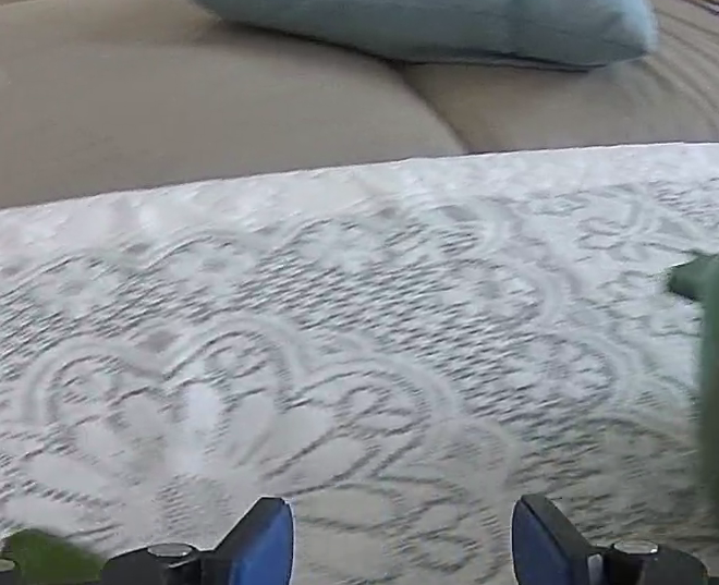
how far is the spot at (x=23, y=492) from the spot at (x=178, y=340) in real life
Measure in m. Answer in JSON.
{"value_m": 0.11}
Which has the larger depth value, the spot at (x=23, y=492) or the spot at (x=178, y=340)? Answer in JSON.
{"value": "spot at (x=178, y=340)"}
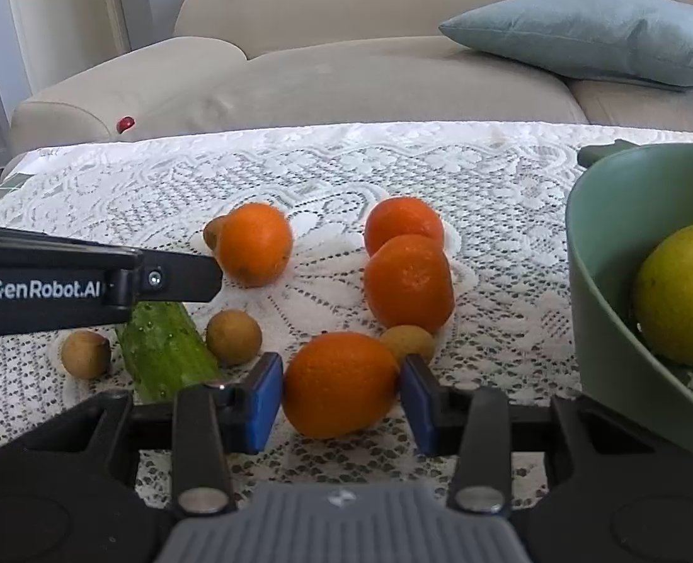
how far is the spot at (x=63, y=31) from the spot at (x=503, y=141) in real life
Measure in m. Answer in JSON.
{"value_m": 2.73}
Which has the larger depth value, the spot at (x=426, y=406) or the spot at (x=108, y=48)? Answer in JSON.
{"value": "spot at (x=108, y=48)"}
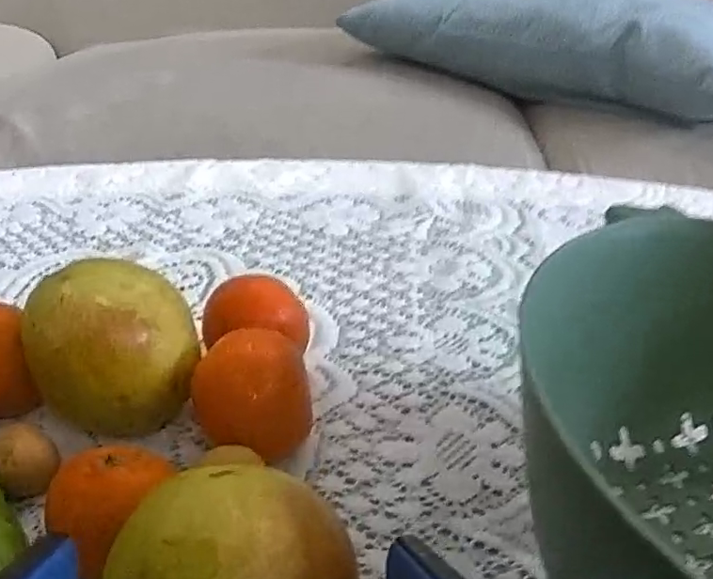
how far is the spot at (x=95, y=109) from the spot at (x=510, y=512) in real life
Measure in m. Answer in JSON.
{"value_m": 0.61}
Which has the larger depth value, the spot at (x=604, y=473) or the spot at (x=109, y=529)? Answer in JSON.
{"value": "spot at (x=604, y=473)"}
